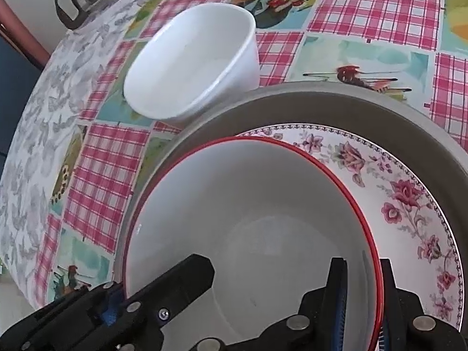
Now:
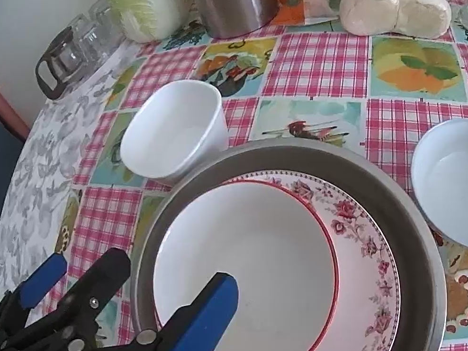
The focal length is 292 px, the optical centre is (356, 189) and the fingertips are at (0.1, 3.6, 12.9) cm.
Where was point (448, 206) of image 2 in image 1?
out of view
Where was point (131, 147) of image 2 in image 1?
[139, 78]
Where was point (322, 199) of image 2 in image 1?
[376, 173]
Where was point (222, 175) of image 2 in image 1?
[244, 123]
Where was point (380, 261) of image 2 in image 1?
[442, 271]
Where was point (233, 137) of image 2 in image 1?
[266, 76]
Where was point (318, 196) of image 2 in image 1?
[370, 168]
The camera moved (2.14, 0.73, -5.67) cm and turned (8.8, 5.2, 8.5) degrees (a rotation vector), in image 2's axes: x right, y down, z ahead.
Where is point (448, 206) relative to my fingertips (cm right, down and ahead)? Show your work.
In image 1: out of view, so can't triangulate
Depth ≈ 23.3 cm
Right of the camera ≈ 7.7 cm
Down from the camera ≈ 1.4 cm
From the fingertips = (right, down, depth) − fingertips = (7.7, 1.4, 23.3) − (0.1, 3.6, 12.9) = (7.6, -2.2, 10.4) cm
If I closed now, would that point be between the fingertips? no
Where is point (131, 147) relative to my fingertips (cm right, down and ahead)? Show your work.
In image 1: (139, 78)
Lens distortion: noticeable, but triangulation still works here
Corrected for the turn = (139, 78) rotated by (-8.8, -5.2, -8.5) degrees = (93, 156)
Shift in x = 93 − 131 = -38 px
Pixels from centre = 93 − 356 = -263 px
Depth = (focal length × move right − pixels from centre × move ahead) ÷ shift = (292 × 2.14 − (-263) × (-5.67)) ÷ (-38) = (624.88 − 1491.21) ÷ (-38) = -866.33 ÷ (-38) = 22.8 cm
Right of the camera ≈ -22.7 cm
Down from the camera ≈ -4.3 cm
From the fingertips = (right, down, depth) − fingertips = (-22.7, -4.3, 22.8) − (0.1, 3.6, 12.9) = (-22.8, -7.9, 9.9) cm
If I closed now, would that point be between the fingertips? no
